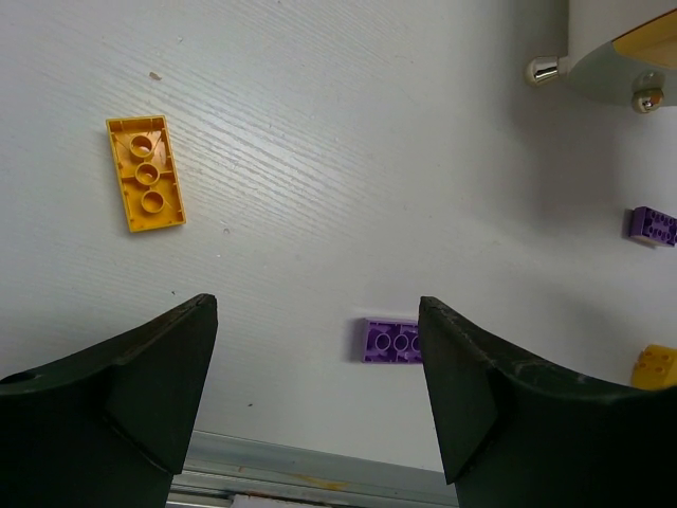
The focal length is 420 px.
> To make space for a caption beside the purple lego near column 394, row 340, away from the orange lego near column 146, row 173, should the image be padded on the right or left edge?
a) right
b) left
a
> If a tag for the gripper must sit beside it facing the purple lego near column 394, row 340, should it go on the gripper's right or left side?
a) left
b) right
b
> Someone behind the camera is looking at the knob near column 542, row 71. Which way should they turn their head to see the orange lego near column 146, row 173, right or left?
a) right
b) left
b
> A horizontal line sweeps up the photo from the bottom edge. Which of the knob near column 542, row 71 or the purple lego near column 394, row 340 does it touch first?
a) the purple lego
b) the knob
a
